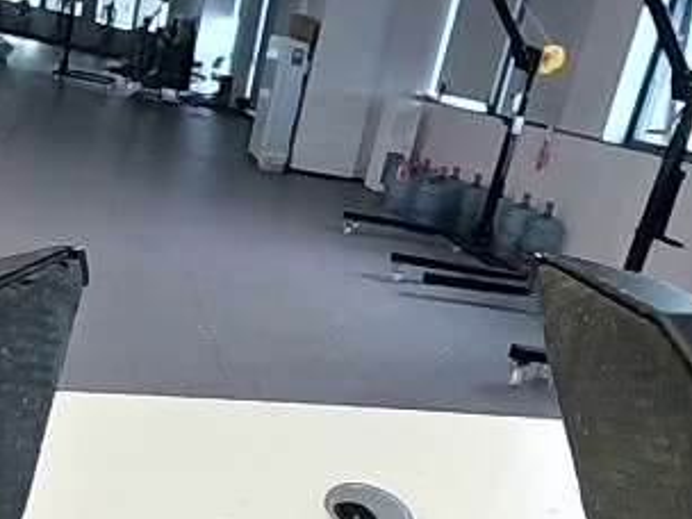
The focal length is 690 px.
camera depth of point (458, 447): 55 cm
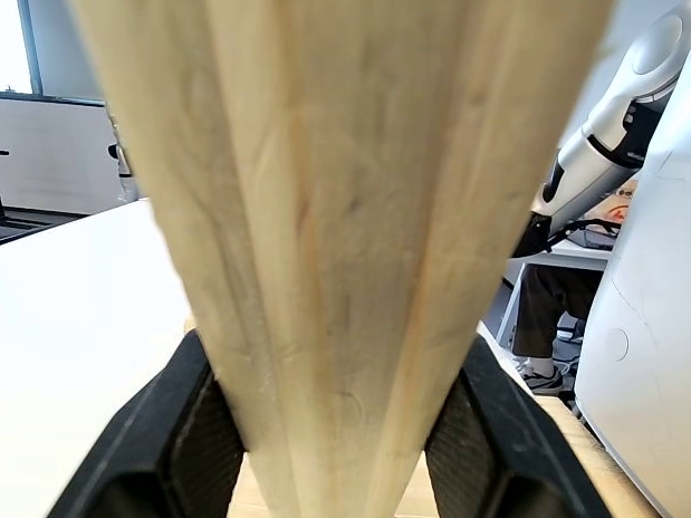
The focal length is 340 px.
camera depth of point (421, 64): 4 cm
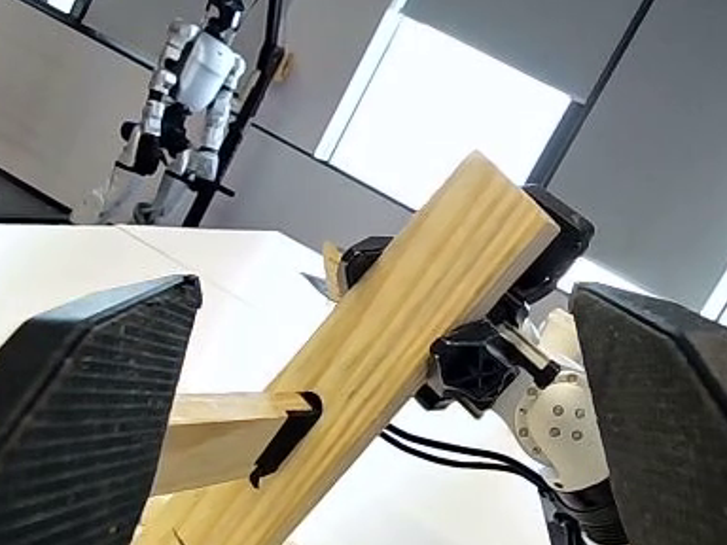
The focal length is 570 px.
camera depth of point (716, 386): 6 cm
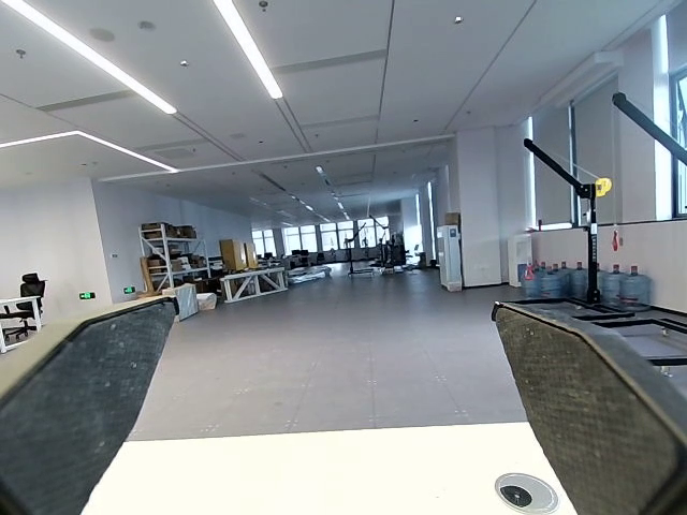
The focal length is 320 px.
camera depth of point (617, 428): 6 cm
